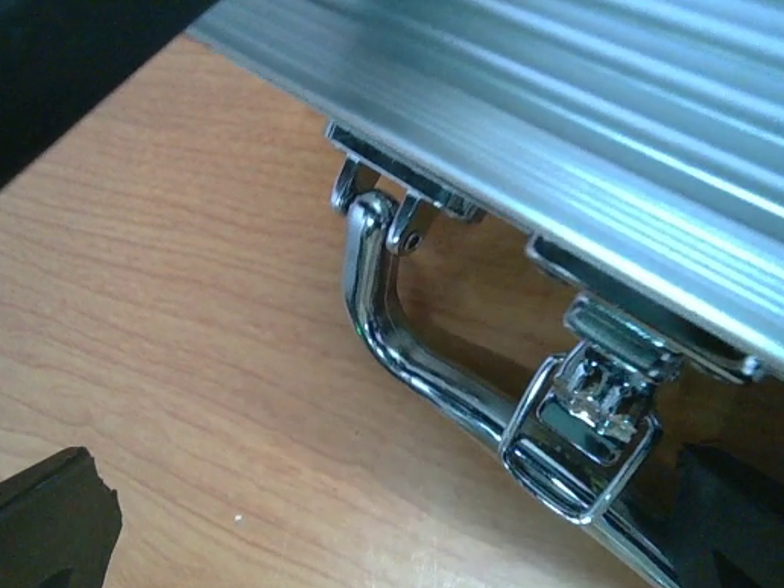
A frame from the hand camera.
(1) How far must you still advance to be level with the metal handle located at (470, 401) (centimeters)? Format: JSON
Solution: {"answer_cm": 2.3}
(2) Where does the metal handle located at (470, 401) sit laterally compared with the fingertips (centimeters)? Format: JSON Count right as positive.
Solution: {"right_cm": 1.6}
